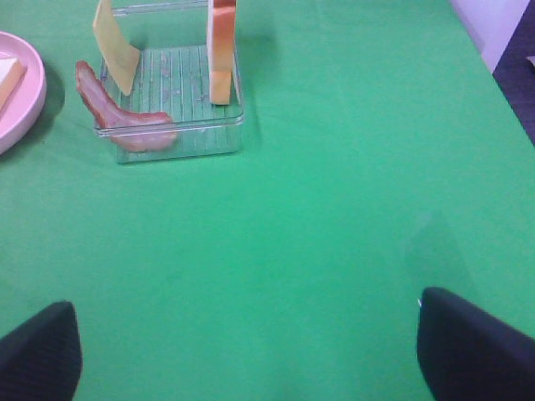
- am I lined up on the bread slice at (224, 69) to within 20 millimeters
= nope
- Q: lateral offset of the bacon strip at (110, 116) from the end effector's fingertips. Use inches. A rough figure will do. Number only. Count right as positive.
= -4
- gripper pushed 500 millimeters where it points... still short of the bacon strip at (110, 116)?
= nope
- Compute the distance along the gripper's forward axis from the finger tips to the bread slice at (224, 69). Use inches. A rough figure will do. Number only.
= 14
